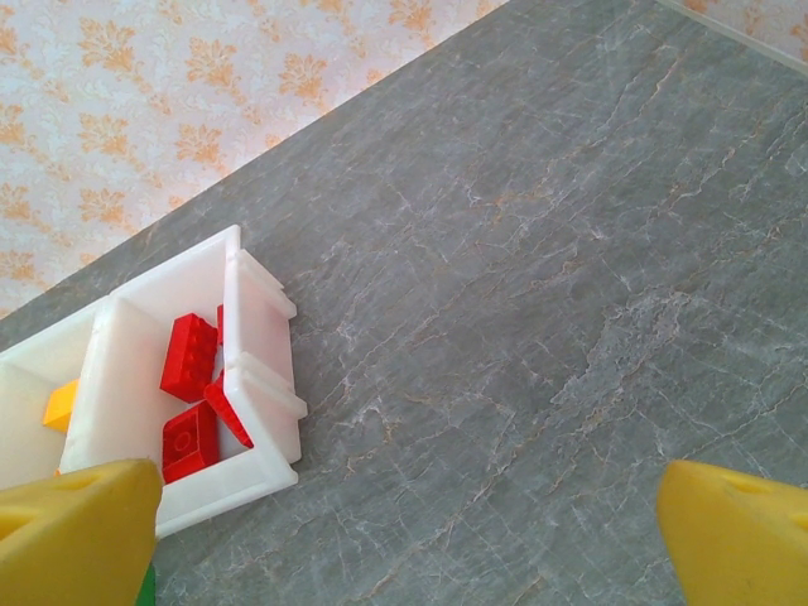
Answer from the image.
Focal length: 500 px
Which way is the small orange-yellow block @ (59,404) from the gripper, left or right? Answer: Left
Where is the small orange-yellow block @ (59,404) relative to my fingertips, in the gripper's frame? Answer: Left by 289 mm, then down by 183 mm, then forward by 257 mm
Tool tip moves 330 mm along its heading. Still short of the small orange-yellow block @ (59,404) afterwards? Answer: No
